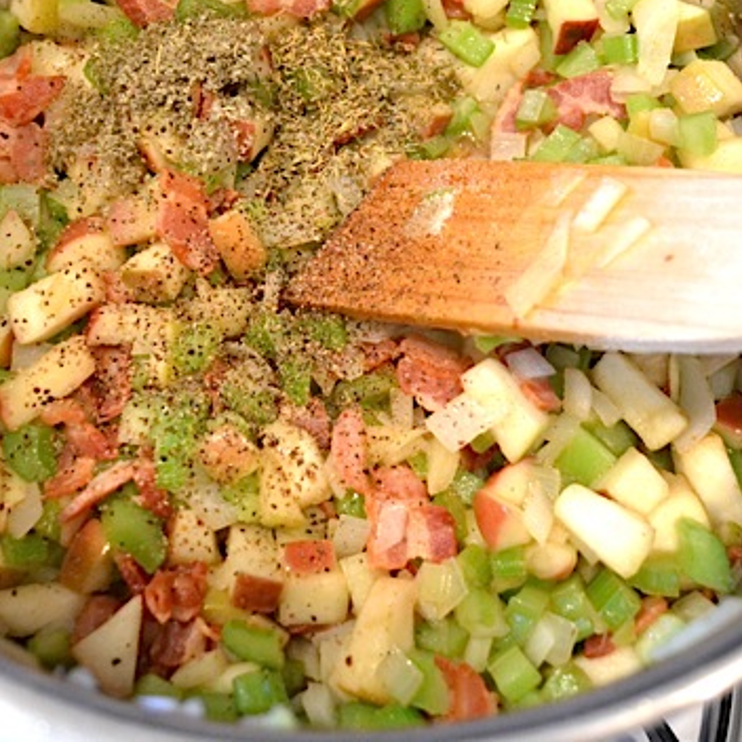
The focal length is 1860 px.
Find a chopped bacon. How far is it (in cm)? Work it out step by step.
Pixel: (186, 222)
Edge pixels: (171, 169), (201, 272)
Size in pixels = sqrt((201 - 171)**2 + (272 - 169)**2) = 107 px
Actual size ~ 2.3 cm
Depth = focal length * actual size / size in pixels = 1860 * 2.3 / 107 = 40.0 cm
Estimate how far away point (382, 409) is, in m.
0.394
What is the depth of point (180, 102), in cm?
40.5
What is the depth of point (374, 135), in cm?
41.1
